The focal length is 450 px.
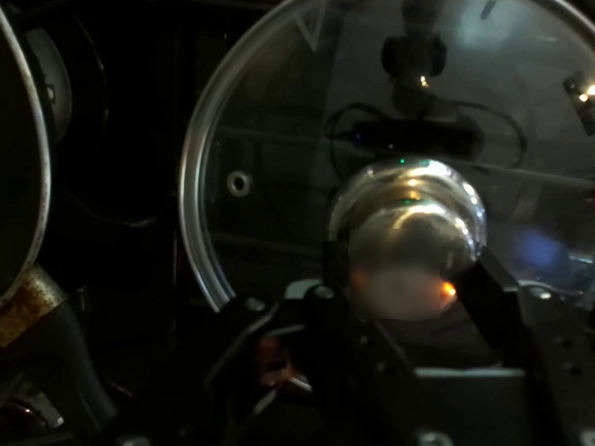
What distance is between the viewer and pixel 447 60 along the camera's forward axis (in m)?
0.172

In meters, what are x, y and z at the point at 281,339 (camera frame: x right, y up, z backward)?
(-0.004, -0.030, -0.116)

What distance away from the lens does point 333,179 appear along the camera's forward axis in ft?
0.647

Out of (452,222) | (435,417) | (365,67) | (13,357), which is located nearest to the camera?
(435,417)

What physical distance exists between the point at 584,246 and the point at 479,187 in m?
0.052

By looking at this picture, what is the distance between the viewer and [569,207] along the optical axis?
185 mm

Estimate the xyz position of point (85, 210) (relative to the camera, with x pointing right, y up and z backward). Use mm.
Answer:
(-101, 6, -222)

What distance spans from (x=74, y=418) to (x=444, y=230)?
0.573 ft

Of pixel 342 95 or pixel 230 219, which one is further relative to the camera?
pixel 230 219

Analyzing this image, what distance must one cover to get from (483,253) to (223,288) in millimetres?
114

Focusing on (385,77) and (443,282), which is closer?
(443,282)

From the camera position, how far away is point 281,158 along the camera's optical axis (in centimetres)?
19.6

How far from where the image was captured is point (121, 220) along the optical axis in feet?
0.720

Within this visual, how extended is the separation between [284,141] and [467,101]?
75 millimetres

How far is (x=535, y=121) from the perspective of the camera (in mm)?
175

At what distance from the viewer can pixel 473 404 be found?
8.6 centimetres

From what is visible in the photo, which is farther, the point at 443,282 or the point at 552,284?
the point at 552,284

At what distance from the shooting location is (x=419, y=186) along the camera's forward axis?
157 millimetres

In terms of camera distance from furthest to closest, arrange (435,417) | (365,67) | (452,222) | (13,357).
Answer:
1. (13,357)
2. (365,67)
3. (452,222)
4. (435,417)

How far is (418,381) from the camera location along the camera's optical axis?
0.271ft

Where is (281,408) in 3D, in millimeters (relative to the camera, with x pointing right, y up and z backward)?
(-10, -116, -283)

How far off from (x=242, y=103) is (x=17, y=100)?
101 millimetres

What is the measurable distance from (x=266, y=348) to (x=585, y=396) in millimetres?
70
